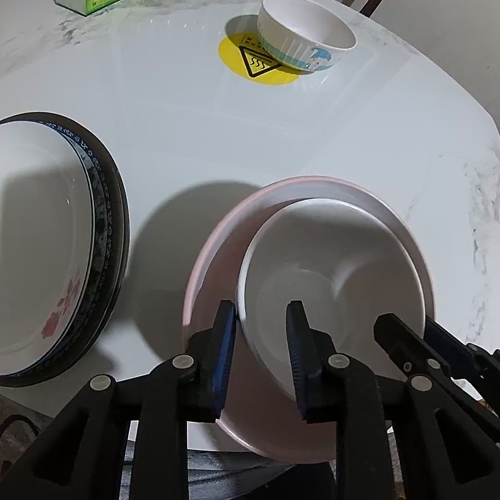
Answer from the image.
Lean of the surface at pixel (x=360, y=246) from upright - 37 deg
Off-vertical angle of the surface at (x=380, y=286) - 33 deg
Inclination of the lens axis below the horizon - 69 deg
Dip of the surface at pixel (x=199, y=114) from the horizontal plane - 0 deg
